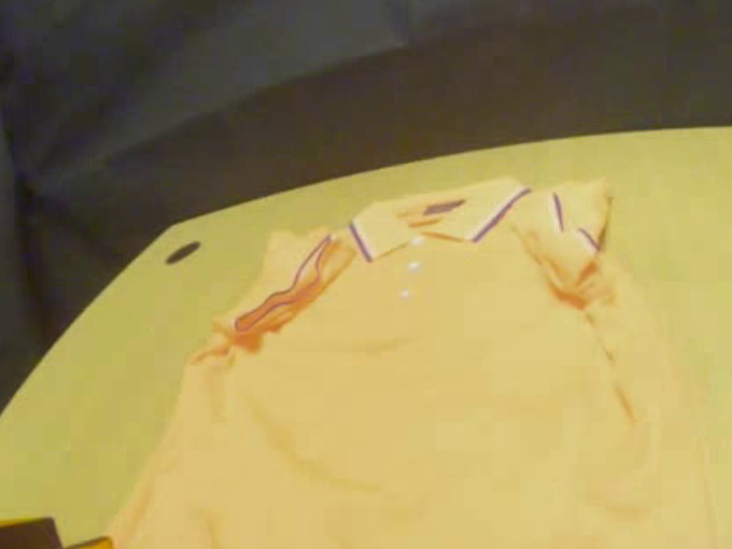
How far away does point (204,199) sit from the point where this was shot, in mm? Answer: 880 millimeters.
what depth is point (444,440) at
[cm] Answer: 27.6 centimeters.
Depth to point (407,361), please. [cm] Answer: 34.7 centimeters.
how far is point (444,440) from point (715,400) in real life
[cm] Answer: 14.2 centimeters.
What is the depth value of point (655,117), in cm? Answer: 61.1 centimeters.
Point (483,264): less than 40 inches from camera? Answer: Yep.
